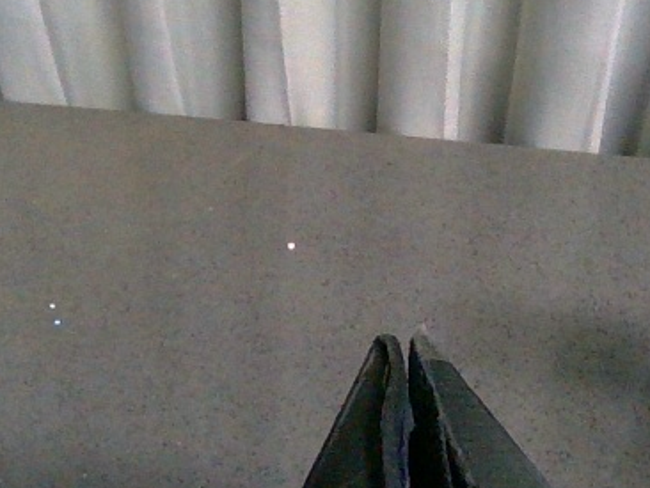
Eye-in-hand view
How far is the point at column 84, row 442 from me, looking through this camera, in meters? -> 0.395 m
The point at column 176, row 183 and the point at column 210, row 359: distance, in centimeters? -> 23.7 cm
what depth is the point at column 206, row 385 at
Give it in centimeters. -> 42.9 cm
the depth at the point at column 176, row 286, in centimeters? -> 51.2 cm
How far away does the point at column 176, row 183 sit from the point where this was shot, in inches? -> 25.1 in
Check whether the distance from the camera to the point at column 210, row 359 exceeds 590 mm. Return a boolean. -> False
